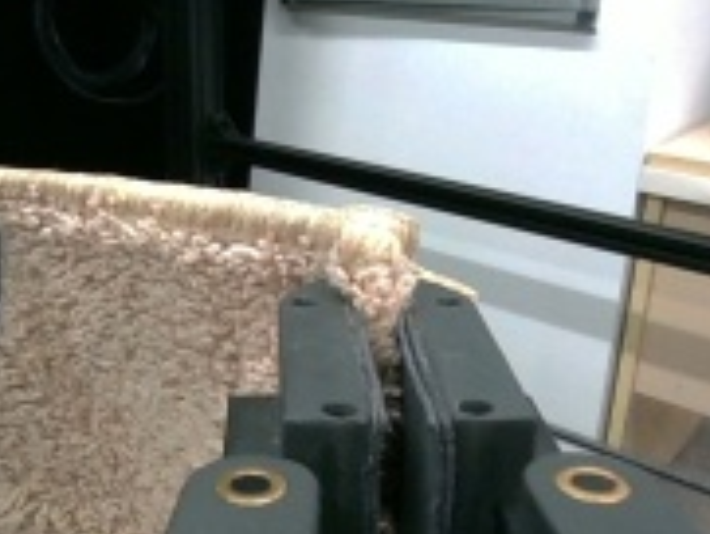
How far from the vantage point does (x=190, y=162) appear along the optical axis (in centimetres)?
150.0

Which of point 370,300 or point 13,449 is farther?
point 13,449

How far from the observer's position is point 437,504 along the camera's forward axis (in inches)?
3.16

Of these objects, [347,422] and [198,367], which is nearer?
[347,422]

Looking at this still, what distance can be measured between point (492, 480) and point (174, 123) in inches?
57.97

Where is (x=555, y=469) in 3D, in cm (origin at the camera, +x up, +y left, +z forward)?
(-1.7, -1.7, 7.3)

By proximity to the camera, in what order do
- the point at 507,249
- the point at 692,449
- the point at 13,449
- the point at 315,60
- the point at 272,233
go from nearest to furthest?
the point at 272,233
the point at 13,449
the point at 507,249
the point at 315,60
the point at 692,449

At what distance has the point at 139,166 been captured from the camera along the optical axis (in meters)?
1.646

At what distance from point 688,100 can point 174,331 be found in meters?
1.421

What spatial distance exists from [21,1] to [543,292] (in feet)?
3.277

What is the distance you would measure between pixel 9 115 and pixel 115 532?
4.571 ft

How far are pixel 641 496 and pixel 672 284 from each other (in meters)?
1.406

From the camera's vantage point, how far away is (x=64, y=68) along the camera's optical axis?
55.94 inches

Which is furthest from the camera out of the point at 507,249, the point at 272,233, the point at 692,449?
the point at 692,449

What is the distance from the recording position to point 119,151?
159.9cm

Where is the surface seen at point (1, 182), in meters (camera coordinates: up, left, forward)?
(0.015, 0.065, 0.152)

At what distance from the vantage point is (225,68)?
5.025ft

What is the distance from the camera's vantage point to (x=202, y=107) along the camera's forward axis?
1.472 m

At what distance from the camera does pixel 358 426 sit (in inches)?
3.00

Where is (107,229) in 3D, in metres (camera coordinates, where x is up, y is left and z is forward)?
(0.006, 0.043, 0.145)

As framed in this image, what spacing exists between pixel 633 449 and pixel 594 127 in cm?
60.5

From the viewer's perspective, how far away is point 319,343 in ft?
0.304

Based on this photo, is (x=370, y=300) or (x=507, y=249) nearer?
(x=370, y=300)
